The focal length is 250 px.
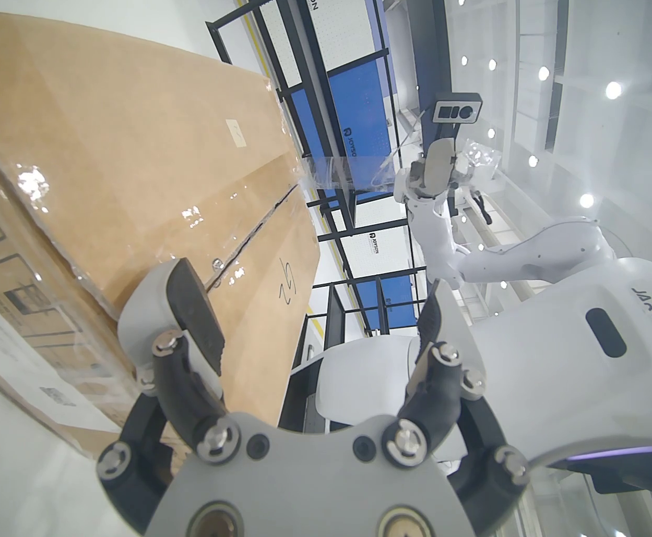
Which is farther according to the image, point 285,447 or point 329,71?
point 329,71

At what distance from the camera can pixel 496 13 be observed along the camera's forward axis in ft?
13.635

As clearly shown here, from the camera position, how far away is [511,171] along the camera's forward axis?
4.970 m

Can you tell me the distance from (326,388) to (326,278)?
2.531m

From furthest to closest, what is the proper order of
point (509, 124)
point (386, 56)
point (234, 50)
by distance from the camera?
point (509, 124) > point (386, 56) > point (234, 50)

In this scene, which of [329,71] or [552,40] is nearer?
[329,71]

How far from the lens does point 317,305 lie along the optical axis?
2425 millimetres

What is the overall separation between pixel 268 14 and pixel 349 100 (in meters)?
1.078

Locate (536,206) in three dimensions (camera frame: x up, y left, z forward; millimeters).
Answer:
(1047, -3532, 4218)

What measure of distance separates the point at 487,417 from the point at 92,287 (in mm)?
142

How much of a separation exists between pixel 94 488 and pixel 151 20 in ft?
1.826

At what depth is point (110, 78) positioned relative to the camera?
0.097m

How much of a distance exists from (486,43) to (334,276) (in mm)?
5424

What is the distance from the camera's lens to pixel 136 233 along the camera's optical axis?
0.104 meters

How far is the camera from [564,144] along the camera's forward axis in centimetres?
416.5

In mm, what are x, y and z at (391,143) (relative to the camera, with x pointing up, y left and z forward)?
(1399, -727, 2809)

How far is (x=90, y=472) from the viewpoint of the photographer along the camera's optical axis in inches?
6.92

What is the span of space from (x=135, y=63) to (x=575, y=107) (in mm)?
5906

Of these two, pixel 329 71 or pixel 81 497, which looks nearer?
pixel 81 497

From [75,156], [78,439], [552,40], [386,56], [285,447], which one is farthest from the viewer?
[552,40]

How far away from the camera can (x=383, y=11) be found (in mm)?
2092

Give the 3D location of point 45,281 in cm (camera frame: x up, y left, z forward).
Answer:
(-0.5, 10.4, 8.1)

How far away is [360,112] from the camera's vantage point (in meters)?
2.614
